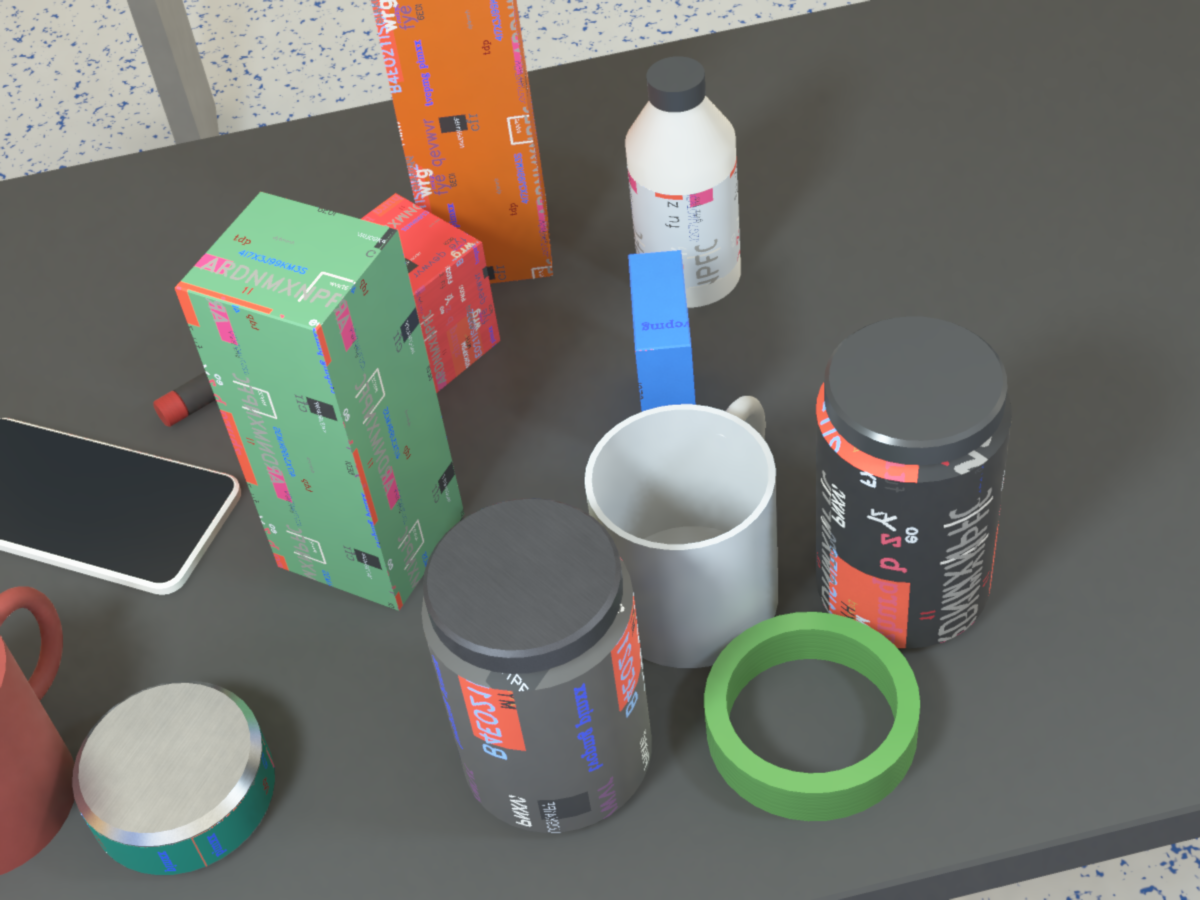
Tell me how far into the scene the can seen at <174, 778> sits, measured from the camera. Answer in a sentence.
It's 0.776 m away.
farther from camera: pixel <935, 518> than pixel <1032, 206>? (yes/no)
no
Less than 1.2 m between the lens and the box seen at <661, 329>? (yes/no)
yes
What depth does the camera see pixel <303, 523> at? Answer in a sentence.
Its depth is about 0.848 m.
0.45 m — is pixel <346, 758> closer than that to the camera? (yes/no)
no
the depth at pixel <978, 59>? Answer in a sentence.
Pixel <978, 59> sits about 1.116 m away.
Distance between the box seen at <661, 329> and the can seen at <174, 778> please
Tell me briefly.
Approximately 0.308 m.
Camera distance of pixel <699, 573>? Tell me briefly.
0.777 m.
